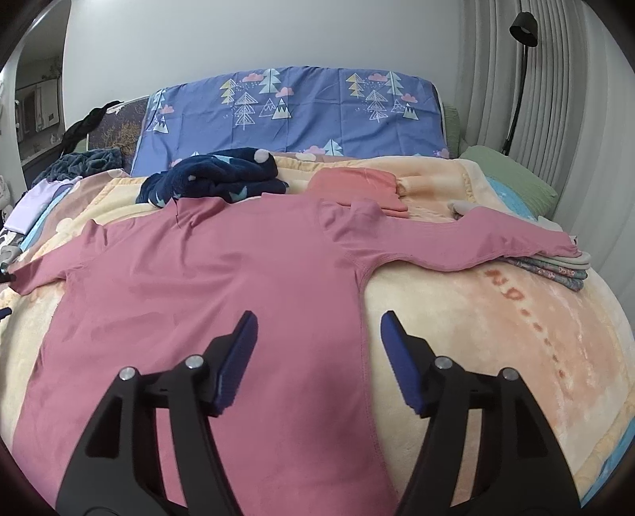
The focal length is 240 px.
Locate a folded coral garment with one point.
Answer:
(365,186)

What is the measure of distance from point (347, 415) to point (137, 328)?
20.9 centimetres

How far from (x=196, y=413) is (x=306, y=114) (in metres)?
1.11

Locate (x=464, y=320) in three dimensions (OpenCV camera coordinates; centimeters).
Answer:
(14.4, 6.8, 19.7)

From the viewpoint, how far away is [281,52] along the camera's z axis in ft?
3.06

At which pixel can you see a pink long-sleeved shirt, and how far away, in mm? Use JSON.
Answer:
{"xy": [206, 286], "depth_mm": 239}

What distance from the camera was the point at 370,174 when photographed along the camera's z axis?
554 mm

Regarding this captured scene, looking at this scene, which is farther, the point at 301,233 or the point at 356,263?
the point at 301,233

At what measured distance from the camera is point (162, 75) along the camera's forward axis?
0.86 meters

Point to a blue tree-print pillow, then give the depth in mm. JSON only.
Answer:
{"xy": [293, 106], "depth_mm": 942}

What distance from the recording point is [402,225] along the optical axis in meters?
0.33

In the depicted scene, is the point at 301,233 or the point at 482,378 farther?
the point at 301,233

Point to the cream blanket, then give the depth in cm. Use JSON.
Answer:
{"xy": [476, 317], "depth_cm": 19.7}

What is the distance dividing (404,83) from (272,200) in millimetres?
1095

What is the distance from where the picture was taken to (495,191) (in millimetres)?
651

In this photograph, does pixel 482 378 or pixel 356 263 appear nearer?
pixel 482 378

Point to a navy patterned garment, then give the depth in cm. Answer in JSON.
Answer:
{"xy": [214, 178], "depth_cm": 37.7}

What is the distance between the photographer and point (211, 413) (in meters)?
0.06

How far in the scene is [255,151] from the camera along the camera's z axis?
0.43 meters

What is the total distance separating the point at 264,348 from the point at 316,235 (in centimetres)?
15.8

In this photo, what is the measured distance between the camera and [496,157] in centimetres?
81.1

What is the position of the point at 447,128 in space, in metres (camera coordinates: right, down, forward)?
(0.706, -0.658, 1.043)
